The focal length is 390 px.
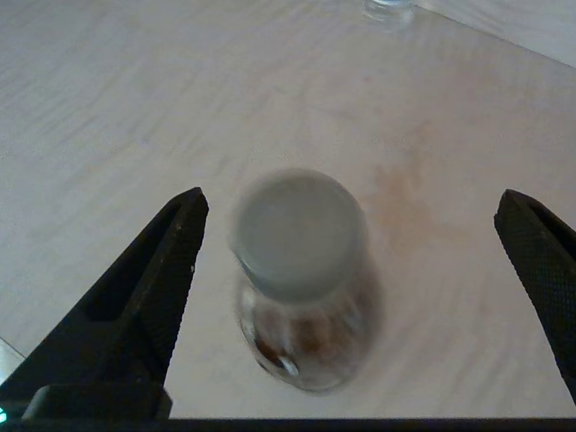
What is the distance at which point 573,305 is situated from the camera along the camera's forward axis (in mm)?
80

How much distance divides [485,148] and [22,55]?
51.1 cm

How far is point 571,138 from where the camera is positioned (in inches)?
13.58

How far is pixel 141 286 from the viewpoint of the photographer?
85mm

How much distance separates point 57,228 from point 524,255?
0.372 m

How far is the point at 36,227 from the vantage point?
0.362m

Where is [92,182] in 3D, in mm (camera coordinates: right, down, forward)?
(-181, -31, 377)

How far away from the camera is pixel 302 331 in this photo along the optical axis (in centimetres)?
12.7

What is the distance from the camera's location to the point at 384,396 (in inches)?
10.89

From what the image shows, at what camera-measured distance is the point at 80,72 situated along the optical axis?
1.450ft

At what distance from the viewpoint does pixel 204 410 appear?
28.2 centimetres

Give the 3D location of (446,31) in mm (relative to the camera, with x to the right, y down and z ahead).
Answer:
(179, -208, 419)

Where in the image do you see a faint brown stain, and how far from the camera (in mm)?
(412, 198), 336 mm

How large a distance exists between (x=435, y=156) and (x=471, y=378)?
0.633ft

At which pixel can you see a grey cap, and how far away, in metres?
(297,230), 0.090 metres

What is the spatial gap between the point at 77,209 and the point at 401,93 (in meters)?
0.328

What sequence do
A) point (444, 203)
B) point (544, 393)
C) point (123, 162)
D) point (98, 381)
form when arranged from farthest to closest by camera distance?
point (123, 162), point (444, 203), point (544, 393), point (98, 381)

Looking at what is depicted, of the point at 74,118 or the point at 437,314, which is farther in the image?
the point at 74,118

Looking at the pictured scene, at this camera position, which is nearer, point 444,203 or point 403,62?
point 444,203
